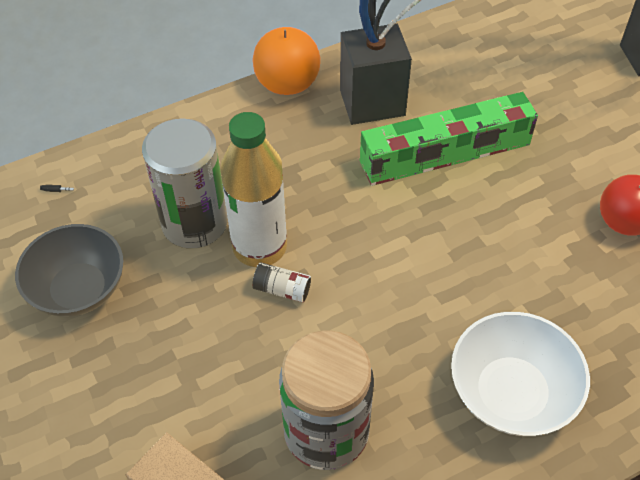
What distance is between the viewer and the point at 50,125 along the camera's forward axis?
1869 mm

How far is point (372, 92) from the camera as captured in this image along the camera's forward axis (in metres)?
0.932

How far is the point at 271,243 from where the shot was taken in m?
0.836

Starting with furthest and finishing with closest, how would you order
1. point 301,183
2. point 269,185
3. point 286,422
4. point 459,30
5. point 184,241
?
point 459,30 > point 301,183 > point 184,241 > point 269,185 > point 286,422

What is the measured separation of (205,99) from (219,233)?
0.193 metres

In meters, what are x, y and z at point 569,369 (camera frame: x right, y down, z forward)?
(0.216, 0.112, 0.773)

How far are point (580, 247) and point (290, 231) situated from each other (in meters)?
0.285

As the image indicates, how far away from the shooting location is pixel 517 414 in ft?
2.520

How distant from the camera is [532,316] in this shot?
0.784 metres

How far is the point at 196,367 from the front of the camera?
800mm

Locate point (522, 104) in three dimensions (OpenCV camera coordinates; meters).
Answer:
(0.209, -0.140, 0.919)

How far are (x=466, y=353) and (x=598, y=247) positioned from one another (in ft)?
0.637

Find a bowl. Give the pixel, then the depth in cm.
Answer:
[69, 270], 85.7 cm

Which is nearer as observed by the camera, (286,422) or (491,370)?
(286,422)

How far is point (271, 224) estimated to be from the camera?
81.3 cm

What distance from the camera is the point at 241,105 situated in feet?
3.235

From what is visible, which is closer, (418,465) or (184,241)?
(418,465)

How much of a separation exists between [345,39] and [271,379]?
1.183 ft

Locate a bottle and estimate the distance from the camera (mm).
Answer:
(254,192), 767 mm
